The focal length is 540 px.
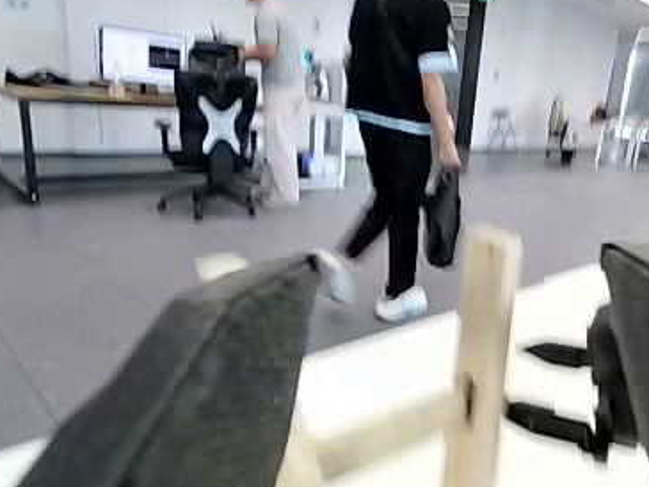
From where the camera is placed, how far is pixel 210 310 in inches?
2.82

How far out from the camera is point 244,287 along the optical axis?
0.079 meters

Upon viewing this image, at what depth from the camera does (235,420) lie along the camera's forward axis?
2.84 inches

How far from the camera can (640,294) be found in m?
0.072

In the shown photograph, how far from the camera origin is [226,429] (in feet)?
0.231

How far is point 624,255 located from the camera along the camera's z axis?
0.079 m

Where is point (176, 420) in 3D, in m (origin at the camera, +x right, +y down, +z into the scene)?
(-0.015, 0.019, 0.062)

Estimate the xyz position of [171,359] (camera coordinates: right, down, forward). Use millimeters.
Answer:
(-17, 13, 66)

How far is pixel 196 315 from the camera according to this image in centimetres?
7.2

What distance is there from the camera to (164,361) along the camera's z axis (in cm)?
6.6

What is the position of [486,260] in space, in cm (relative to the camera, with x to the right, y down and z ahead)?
(8.6, 0.9, 27.8)

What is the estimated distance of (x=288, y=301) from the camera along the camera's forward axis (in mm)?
87
